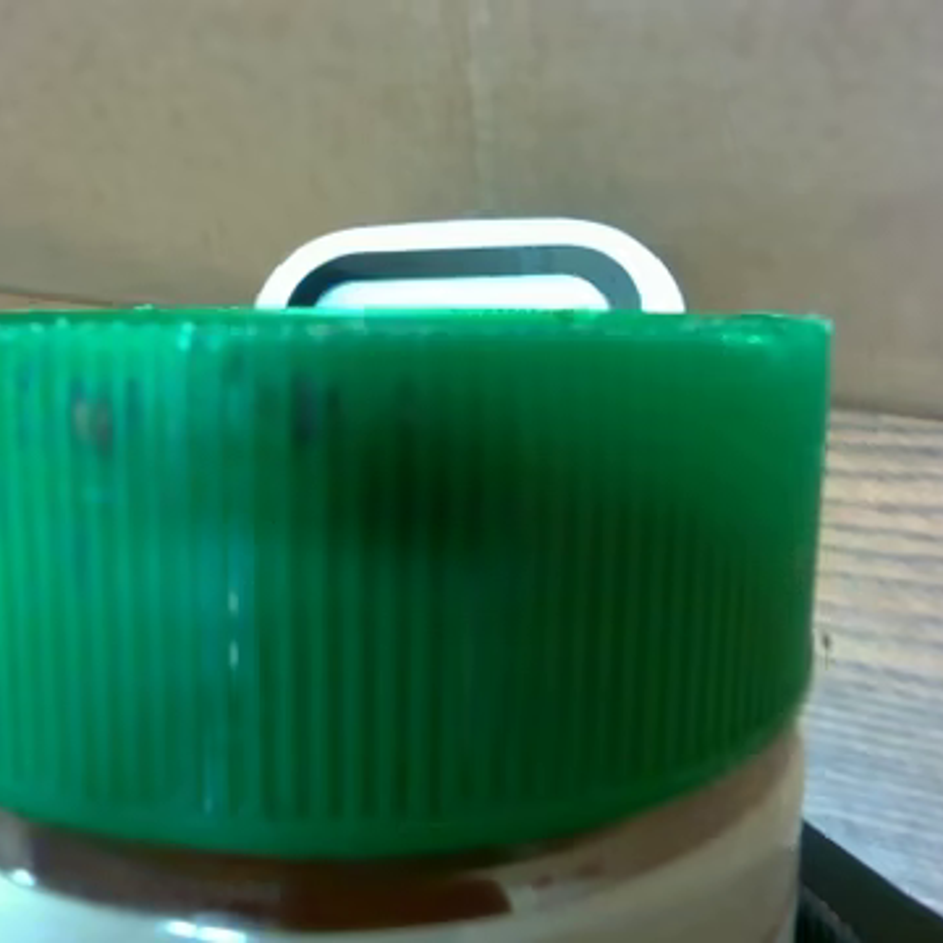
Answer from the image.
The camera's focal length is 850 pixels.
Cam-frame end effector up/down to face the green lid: Up
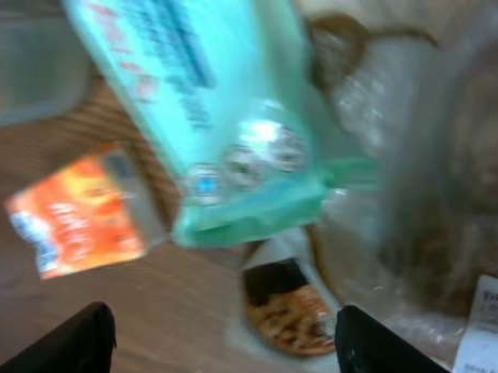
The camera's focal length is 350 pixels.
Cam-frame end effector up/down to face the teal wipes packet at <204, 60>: Up
